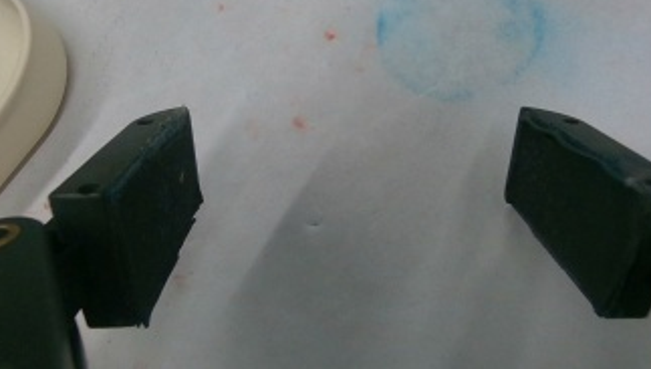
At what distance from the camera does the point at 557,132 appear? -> The point at 557,132 sits 7.8 cm from the camera.
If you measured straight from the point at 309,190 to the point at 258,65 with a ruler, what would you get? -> The 3D distance between the point at 309,190 and the point at 258,65 comes to 4.4 cm.
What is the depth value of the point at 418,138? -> The distance from the camera to the point at 418,138 is 11.5 cm.
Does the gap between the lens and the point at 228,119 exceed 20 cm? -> no
